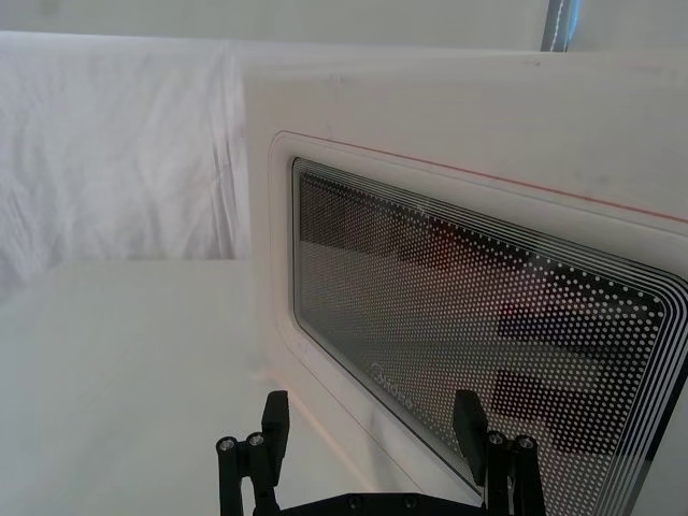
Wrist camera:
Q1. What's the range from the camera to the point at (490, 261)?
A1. 18.2 cm or so.

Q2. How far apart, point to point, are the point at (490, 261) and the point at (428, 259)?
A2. Close to 3.3 cm.

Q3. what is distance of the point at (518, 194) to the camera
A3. 15.6 cm from the camera.

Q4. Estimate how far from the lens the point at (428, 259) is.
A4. The depth is 20.7 cm.

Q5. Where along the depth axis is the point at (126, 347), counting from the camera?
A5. Maybe 44.2 cm.

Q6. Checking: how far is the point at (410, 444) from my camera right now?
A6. Looks like 23.9 cm.

